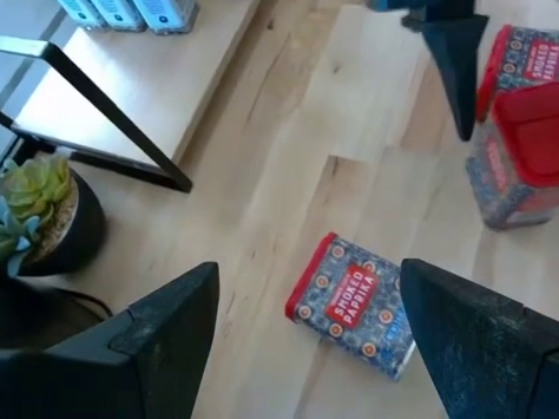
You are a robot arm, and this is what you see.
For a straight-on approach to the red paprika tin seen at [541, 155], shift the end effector 0.145 metres to the right and 0.011 metres up.
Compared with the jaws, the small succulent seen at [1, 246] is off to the left.
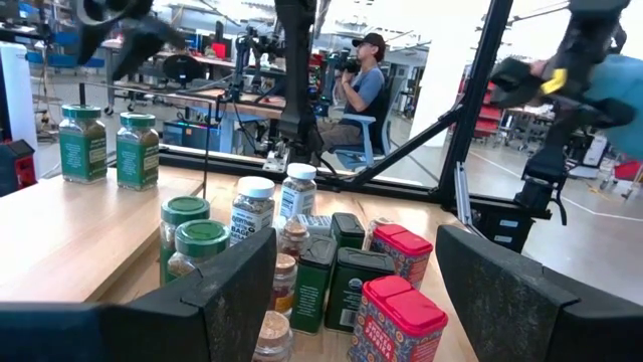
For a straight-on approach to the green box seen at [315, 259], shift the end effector 0.018 metres to the left and 0.116 metres down.
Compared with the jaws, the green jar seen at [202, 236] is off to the left.
